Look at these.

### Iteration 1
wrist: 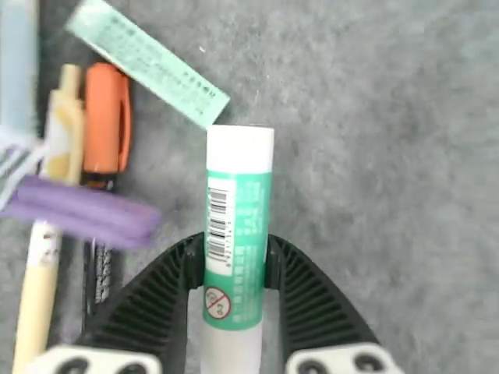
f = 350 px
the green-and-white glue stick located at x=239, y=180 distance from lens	10.9 centimetres

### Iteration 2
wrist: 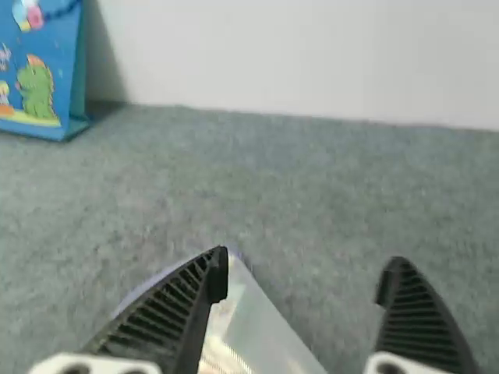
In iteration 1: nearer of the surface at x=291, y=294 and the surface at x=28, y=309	The surface at x=291, y=294
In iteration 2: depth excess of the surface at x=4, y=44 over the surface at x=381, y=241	20.9 centimetres
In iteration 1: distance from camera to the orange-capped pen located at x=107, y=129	13.5 centimetres
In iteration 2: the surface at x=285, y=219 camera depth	40.1 centimetres
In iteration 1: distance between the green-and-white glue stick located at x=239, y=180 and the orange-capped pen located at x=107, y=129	6.1 centimetres
